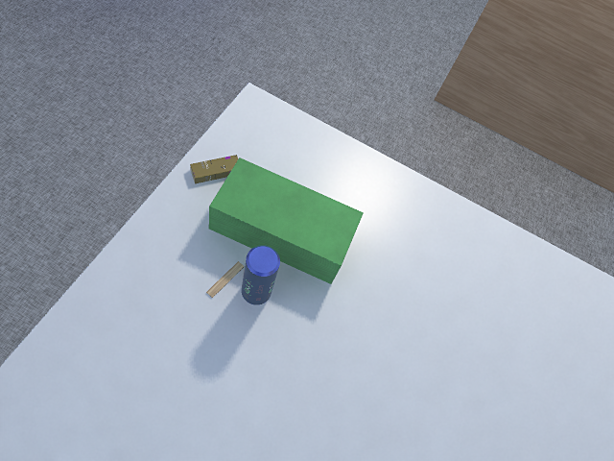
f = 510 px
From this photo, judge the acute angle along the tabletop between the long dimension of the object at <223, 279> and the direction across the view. 51°
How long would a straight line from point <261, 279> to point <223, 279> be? 13.7 cm
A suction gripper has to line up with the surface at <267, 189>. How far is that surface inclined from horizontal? 0°
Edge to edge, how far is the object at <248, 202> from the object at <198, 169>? 1.6 cm
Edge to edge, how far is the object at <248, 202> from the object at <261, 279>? 4.6 cm
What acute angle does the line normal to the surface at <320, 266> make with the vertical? 90°
